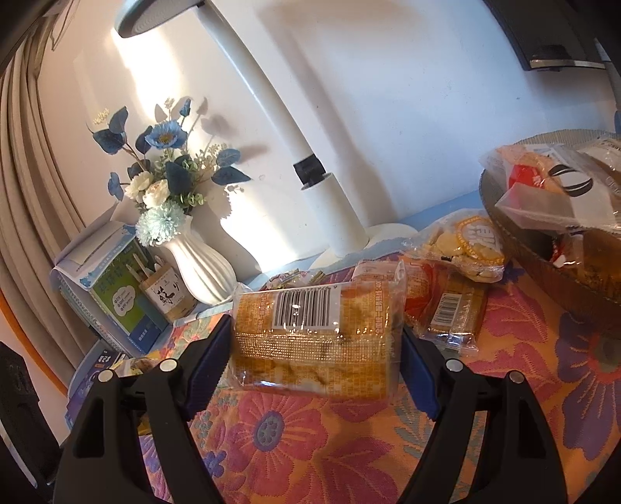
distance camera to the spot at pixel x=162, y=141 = 25.8 centimetres
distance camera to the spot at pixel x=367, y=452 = 10.5 centimetres
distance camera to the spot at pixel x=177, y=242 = 35.8 centimetres
